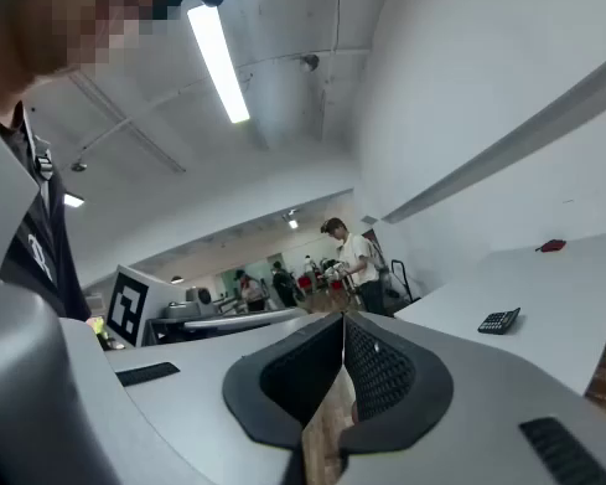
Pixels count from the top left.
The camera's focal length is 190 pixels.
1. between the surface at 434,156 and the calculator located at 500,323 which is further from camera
Looks like the surface at 434,156.
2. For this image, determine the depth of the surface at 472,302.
That's 0.61m.
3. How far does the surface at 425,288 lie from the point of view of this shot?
Somewhere near 2.03m.
